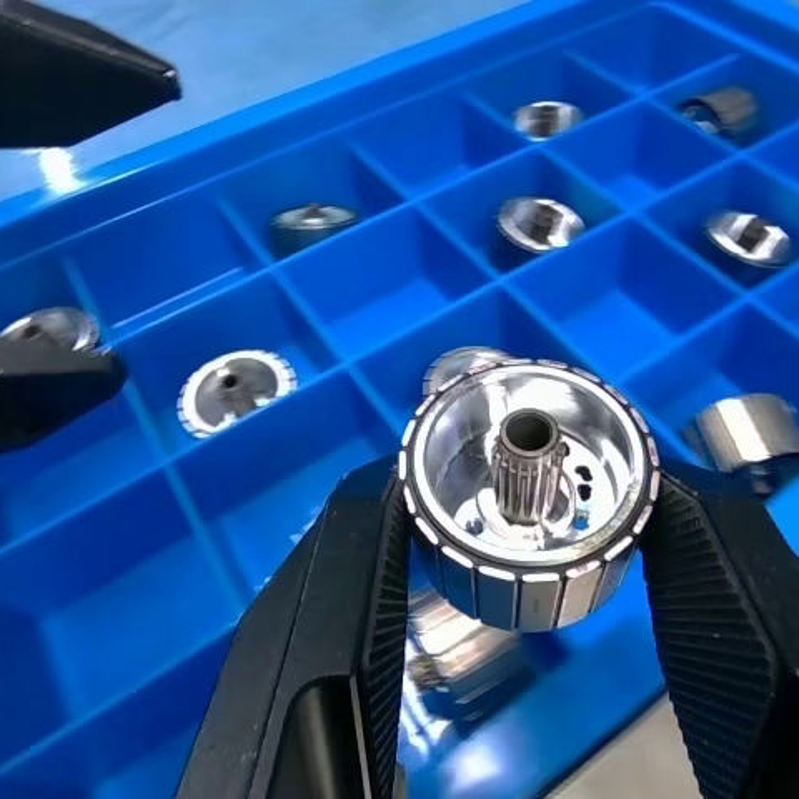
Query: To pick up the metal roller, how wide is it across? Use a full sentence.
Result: The metal roller is roughly 34 millimeters across.
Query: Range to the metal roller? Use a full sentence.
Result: The distance from the camera to the metal roller is 86 millimeters.
